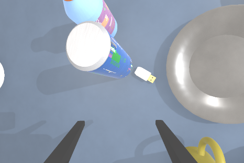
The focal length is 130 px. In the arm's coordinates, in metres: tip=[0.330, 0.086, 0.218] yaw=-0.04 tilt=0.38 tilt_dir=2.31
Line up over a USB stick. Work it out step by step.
USB stick: at (144, 74)
Spot straight below the gripper: (136, 106)
Gap right in the image ≈ 0.017 m
Gap up in the image ≈ 0.062 m
Image right, in the arm's axes = (cos(yaw), sin(yaw)) = (cos(-0.04), sin(-0.04)) = (0.999, -0.040)
Image up, in the arm's axes = (-sin(yaw), cos(yaw)) = (0.040, 0.999)
Move = gap right * image right + gap up * image up = 0.017 * (0.999, -0.040) + 0.062 * (0.040, 0.999) = (0.019, 0.061) m
New position = tip + move = (0.330, 0.086) + (0.019, 0.061) = (0.349, 0.147) m
Distance to move = sqrt(0.019^2 + 0.061^2) = 0.064 m
Lined up before the move (within 0.02 m)? 0.064 >= 0.02, so no
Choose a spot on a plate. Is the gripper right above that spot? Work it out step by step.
Plate: at (232, 64)
Spot straight below the gripper: (136, 106)
Gap right in the image ≈ 0.159 m
Gap up in the image ≈ 0.075 m
Image right, in the arm's axes = (cos(yaw), sin(yaw)) = (cos(-0.04), sin(-0.04)) = (0.999, -0.040)
Image up, in the arm's axes = (-sin(yaw), cos(yaw)) = (0.040, 0.999)
Move = gap right * image right + gap up * image up = 0.159 * (0.999, -0.040) + 0.075 * (0.040, 0.999) = (0.162, 0.069) m
New position = tip + move = (0.330, 0.086) + (0.162, 0.069) = (0.492, 0.155) m
Distance to move = sqrt(0.162^2 + 0.069^2) = 0.176 m
Lined up (within 0.02 m)? 0.176 >= 0.02, so no
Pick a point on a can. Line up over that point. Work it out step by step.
Can: at (97, 51)
Spot straight below the gripper: (136, 106)
Gap right in the image ≈ -0.021 m
Gap up in the image ≈ 0.074 m
Image right, in the arm's axes = (cos(yaw), sin(yaw)) = (cos(-0.04), sin(-0.04)) = (0.999, -0.040)
Image up, in the arm's axes = (-sin(yaw), cos(yaw)) = (0.040, 0.999)
Move = gap right * image right + gap up * image up = -0.021 * (0.999, -0.040) + 0.074 * (0.040, 0.999) = (-0.018, 0.075) m
New position = tip + move = (0.330, 0.086) + (-0.018, 0.075) = (0.312, 0.161) m
Distance to move = sqrt((-0.018)^2 + 0.075^2) = 0.077 m
Lined up before the move (within 0.02 m)? 0.077 >= 0.02, so no
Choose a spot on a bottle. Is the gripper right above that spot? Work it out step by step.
Bottle: at (82, 0)
Spot straight below the gripper: (136, 106)
Gap right in the image ≈ -0.055 m
Gap up in the image ≈ 0.149 m
Image right, in the arm's axes = (cos(yaw), sin(yaw)) = (cos(-0.04), sin(-0.04)) = (0.999, -0.040)
Image up, in the arm's axes = (-sin(yaw), cos(yaw)) = (0.040, 0.999)
Move = gap right * image right + gap up * image up = -0.055 * (0.999, -0.040) + 0.149 * (0.040, 0.999) = (-0.049, 0.151) m
New position = tip + move = (0.330, 0.086) + (-0.049, 0.151) = (0.281, 0.237) m
Distance to move = sqrt((-0.049)^2 + 0.151^2) = 0.159 m
Lined up (within 0.02 m)? 0.159 >= 0.02, so no
